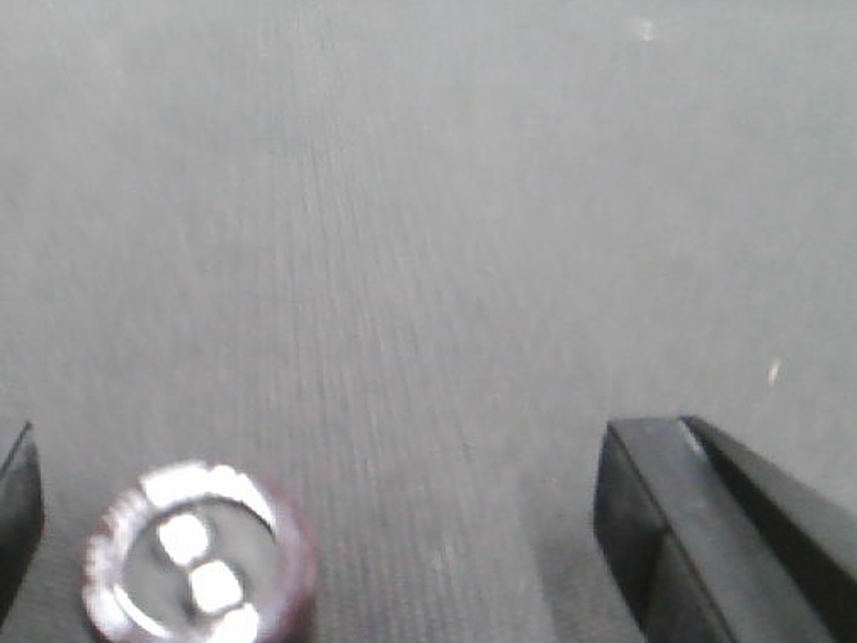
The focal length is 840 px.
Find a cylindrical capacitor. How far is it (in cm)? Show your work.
Pixel: (201, 558)
Opposite edges: (85, 572), (315, 572)
Size in the image = 315 - 85 = 230 px
True size: about 2.8 cm
Distance from the camera = focal length * true size / size in the image = 840 * 2.8 / 230 = 10.2 cm
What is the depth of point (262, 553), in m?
0.10
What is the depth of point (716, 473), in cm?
9.3
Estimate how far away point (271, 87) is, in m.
0.31
